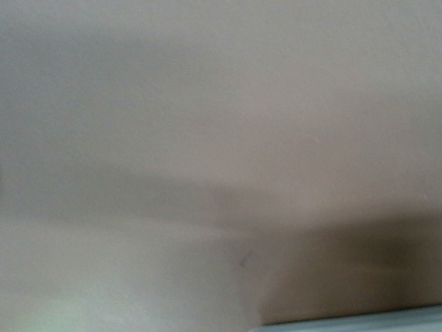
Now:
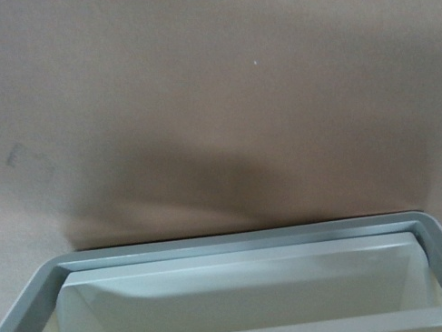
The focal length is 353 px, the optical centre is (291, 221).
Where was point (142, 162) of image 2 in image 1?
[330, 261]
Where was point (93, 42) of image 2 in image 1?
[319, 189]
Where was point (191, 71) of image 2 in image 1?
[379, 203]
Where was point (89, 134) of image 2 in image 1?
[299, 243]
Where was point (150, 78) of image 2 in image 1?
[350, 208]
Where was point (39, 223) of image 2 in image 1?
[245, 304]
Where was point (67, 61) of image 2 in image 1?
[299, 200]
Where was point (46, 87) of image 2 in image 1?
[281, 216]
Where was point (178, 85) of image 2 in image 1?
[368, 211]
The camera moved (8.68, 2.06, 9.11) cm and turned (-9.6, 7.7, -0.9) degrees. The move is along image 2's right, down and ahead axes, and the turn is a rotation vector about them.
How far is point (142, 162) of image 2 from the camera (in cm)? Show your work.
Match in image 1: (330, 261)
Lens distortion: small
With the camera's turn undone = (330, 261) rotated by (9.6, -7.7, 0.9) degrees = (282, 202)
Shift in x = 282 - 142 = 140 px
Pixels from centre = 282 - 291 = -9 px
Depth = (focal length * move right - pixels from centre * move ahead) / shift = (353 * 8.68 - (-9) * 9.11) / 140 = (3064.04 - (-81.99)) / 140 = 3146.03 / 140 = 22.5 cm
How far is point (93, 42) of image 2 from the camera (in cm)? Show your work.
Match in image 1: (319, 189)
Lens distortion: small
With the camera's turn undone = (319, 189) rotated by (9.6, -7.7, 0.9) degrees = (272, 128)
Shift in x = 272 - 93 = 179 px
Pixels from centre = 272 - 291 = -19 px
Depth = (focal length * move right - pixels from centre * move ahead) / shift = (353 * 8.68 - (-19) * 9.11) / 179 = (3064.04 - (-173.09)) / 179 = 3237.13 / 179 = 18.1 cm
